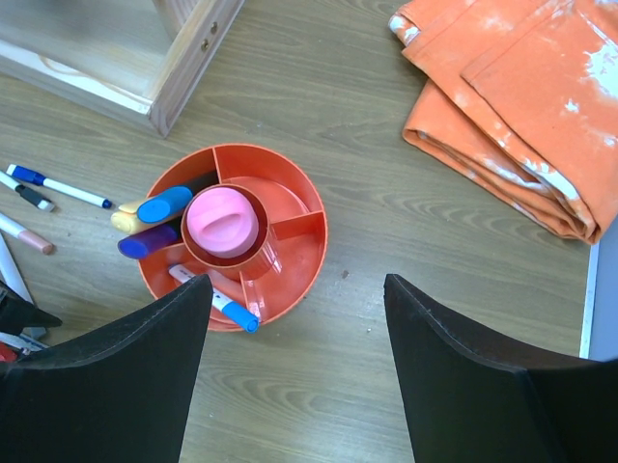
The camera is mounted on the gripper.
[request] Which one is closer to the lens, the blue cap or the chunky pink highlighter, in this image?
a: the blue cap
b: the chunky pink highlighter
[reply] b
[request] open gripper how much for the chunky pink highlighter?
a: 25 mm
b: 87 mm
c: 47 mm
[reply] c
